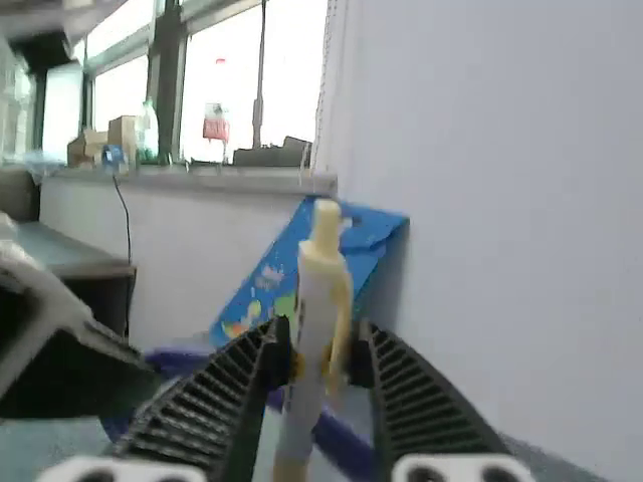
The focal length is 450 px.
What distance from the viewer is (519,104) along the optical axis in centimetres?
46.0

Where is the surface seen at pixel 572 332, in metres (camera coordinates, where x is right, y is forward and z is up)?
(0.223, 0.421, -0.085)

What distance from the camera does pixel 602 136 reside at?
407mm

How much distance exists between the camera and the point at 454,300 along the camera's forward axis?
0.506 meters

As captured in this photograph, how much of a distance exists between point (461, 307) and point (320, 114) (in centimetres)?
34.5

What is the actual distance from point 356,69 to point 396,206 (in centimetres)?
20.3

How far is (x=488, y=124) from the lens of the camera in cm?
48.3

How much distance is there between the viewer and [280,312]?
57.7cm

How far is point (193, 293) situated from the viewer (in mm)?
878

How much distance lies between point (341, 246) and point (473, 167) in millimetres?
190

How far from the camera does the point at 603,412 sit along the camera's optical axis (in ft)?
1.318

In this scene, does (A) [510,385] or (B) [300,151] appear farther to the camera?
(B) [300,151]

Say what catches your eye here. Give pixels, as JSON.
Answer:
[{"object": "cream pen", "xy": [324, 270]}]

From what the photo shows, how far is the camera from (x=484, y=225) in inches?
19.02

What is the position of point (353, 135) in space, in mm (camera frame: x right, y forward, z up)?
(30, 620, 146)

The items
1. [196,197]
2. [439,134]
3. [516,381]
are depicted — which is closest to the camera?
[516,381]

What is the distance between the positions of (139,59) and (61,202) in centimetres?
54.6

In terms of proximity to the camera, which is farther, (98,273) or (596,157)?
(98,273)
